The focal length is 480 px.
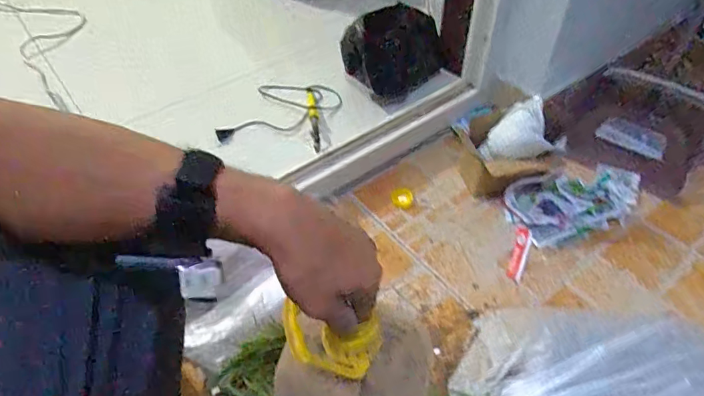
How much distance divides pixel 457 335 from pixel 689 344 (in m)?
0.301

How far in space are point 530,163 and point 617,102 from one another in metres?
0.297

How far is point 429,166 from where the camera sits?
0.995 meters

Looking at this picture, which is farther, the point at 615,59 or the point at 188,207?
the point at 615,59

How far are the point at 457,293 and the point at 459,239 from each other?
0.117 m

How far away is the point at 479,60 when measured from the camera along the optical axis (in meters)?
1.051

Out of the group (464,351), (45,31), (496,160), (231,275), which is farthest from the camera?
(45,31)

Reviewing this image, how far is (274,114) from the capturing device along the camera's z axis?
1.070 m

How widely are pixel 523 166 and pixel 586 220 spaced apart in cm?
14.8

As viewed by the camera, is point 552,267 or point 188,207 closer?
point 188,207

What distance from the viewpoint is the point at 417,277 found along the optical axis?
0.845 meters

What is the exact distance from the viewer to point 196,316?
74.3 cm

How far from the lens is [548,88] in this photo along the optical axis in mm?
1023

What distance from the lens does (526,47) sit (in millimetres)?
1007

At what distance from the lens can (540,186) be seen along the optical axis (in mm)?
919

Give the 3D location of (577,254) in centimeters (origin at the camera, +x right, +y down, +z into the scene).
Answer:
(39.3, 9.8, 83.8)

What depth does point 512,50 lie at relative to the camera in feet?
3.349

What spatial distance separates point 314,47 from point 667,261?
3.672 feet

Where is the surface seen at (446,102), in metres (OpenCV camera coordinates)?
(0.209, -0.212, 1.064)

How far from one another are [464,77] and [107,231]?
2.957ft

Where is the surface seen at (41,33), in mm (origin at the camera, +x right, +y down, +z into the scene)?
(-759, -403, 1176)

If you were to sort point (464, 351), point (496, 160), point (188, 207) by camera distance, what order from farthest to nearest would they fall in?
point (496, 160), point (464, 351), point (188, 207)

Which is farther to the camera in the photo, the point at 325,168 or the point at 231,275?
the point at 325,168
